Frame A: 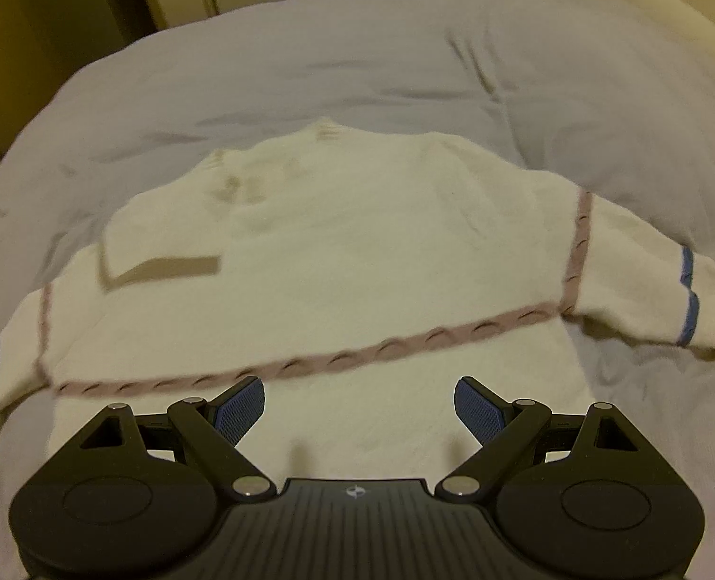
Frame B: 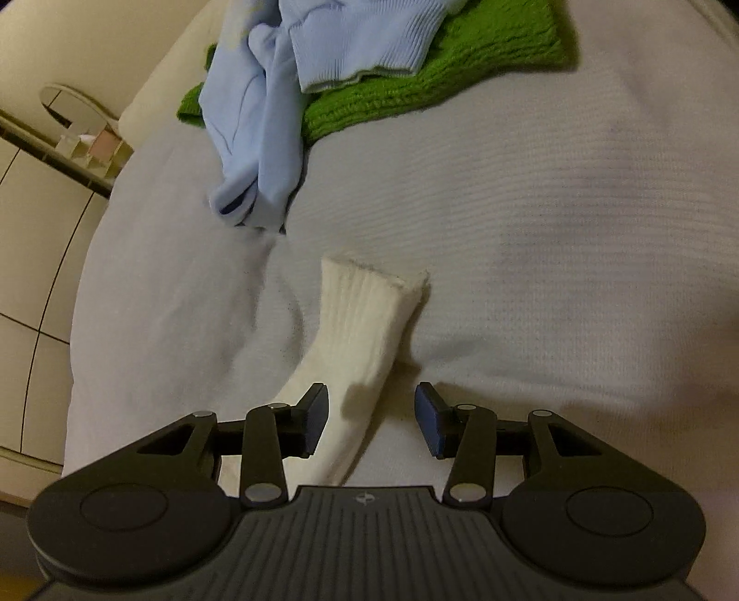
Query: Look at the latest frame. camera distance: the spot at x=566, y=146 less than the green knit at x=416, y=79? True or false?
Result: True
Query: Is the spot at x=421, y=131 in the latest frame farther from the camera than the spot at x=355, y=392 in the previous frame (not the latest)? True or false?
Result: False
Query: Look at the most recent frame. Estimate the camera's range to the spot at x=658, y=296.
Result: About 3.7 inches
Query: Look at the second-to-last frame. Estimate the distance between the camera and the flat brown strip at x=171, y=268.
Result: About 11.4 inches
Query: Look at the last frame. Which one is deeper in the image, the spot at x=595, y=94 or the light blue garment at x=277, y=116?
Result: The light blue garment at x=277, y=116
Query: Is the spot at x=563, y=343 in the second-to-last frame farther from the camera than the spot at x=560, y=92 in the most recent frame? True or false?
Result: True
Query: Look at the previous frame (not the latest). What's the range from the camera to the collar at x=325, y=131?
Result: About 13.9 inches
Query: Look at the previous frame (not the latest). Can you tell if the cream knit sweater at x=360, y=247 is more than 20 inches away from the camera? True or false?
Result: False
